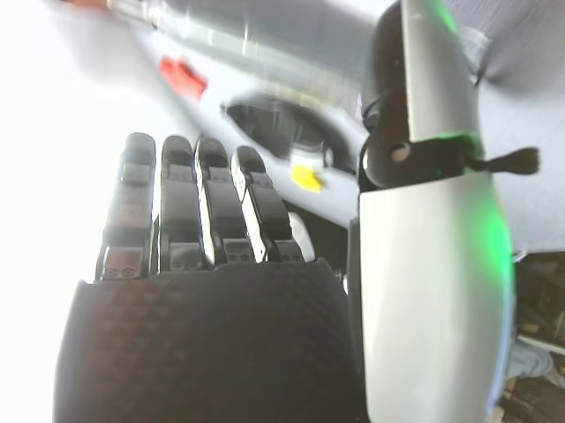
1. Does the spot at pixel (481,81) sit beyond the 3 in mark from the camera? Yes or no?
Yes
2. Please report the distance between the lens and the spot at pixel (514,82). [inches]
6.7
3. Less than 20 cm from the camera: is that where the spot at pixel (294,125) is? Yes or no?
No
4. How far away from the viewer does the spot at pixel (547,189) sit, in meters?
0.248
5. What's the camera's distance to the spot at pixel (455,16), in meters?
0.152
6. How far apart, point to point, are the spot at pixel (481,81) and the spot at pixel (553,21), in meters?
0.053
